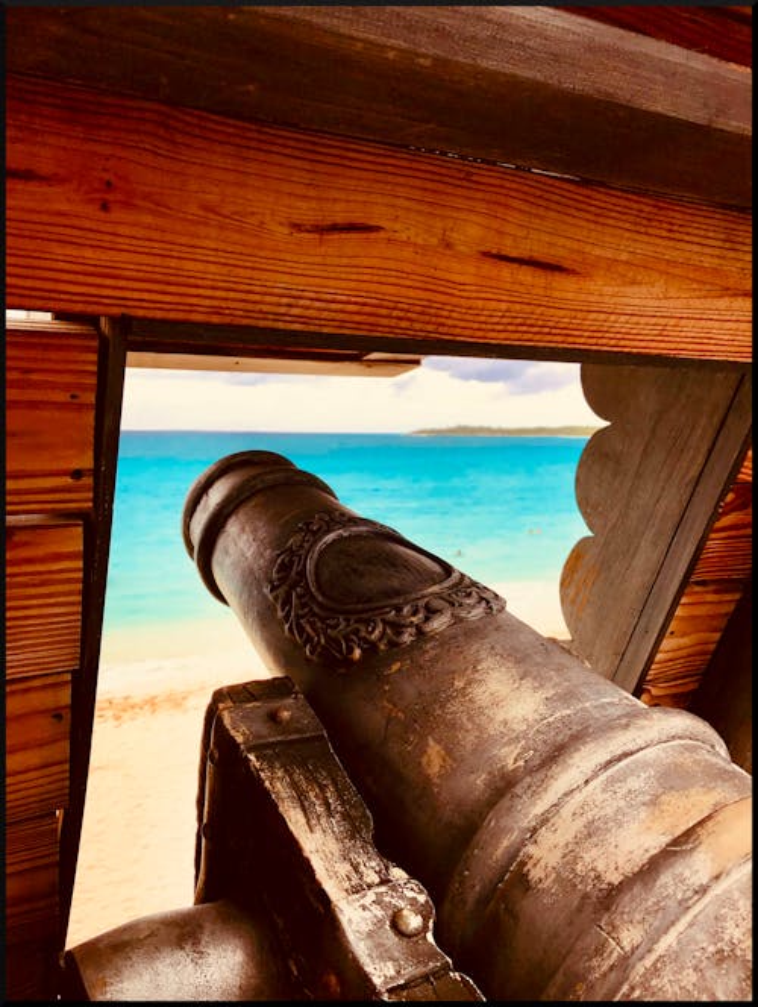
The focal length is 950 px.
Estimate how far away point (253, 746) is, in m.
1.118
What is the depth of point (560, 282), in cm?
111.0
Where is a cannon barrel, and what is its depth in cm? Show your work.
Position in the image: (493, 751)
Edges: (202, 478), (748, 997)
Size in pixels = sqrt((748 - 202)**2 + (997 - 478)**2) = 753 px
Physical size ~ 81.2 cm
Distance from the camera = focal length * physical size / size in pixels = 950 * 81.2 / 753 = 102.4 cm
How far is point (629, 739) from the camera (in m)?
0.986
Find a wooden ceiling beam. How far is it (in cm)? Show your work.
Position in the image: (352, 240)
Edges: (12, 191), (746, 294)
Size in pixels = sqrt((746 - 12)**2 + (294 - 191)**2) = 741 px
Physical size ~ 78.5 cm
Distance from the camera = focal length * physical size / size in pixels = 950 * 78.5 / 741 = 100.6 cm
